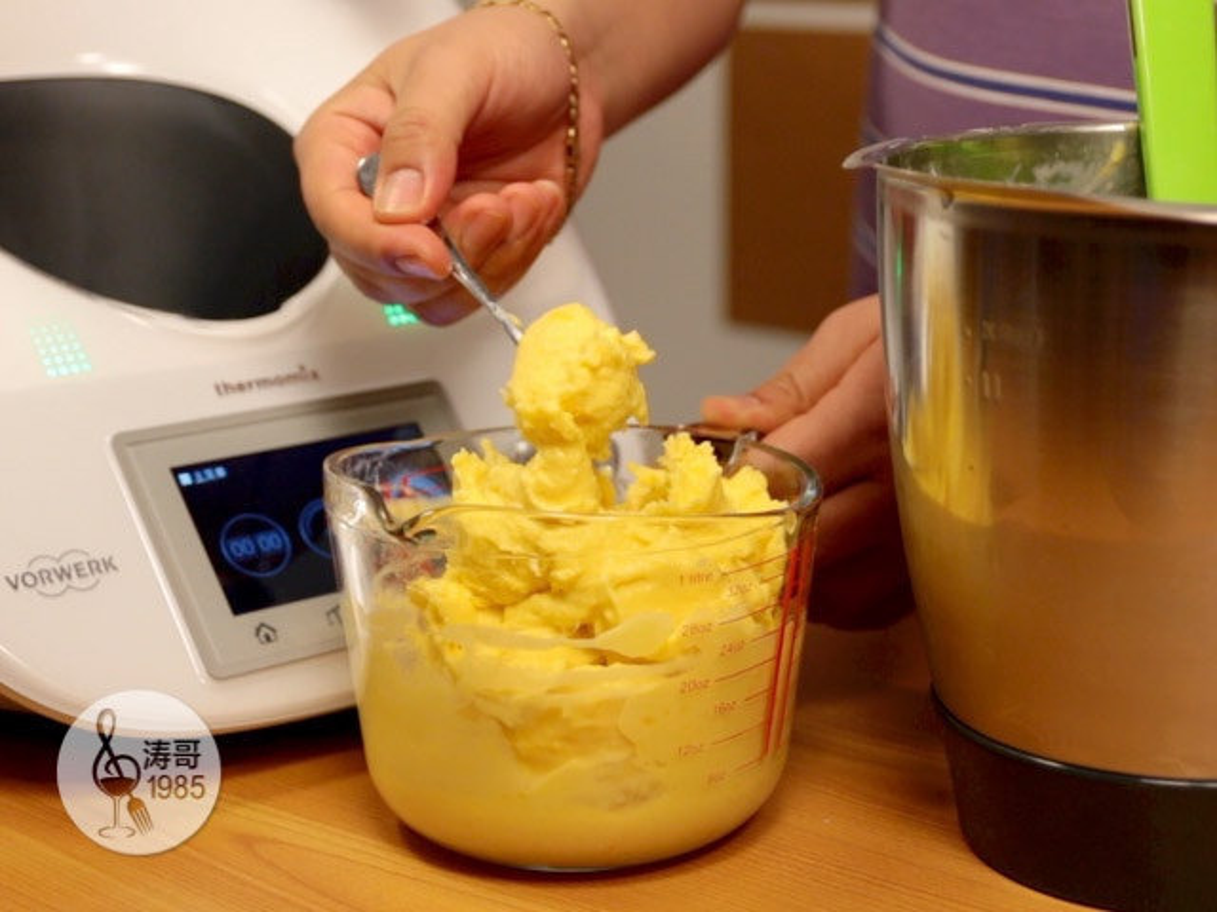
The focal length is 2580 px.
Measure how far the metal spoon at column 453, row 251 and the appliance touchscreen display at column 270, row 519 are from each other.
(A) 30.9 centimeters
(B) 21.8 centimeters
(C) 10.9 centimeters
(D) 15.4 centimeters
C
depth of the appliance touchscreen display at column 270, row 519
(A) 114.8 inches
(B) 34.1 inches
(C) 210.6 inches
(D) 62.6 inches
B
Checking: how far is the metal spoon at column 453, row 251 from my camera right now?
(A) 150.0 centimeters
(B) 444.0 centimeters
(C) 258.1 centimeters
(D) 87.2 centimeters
D
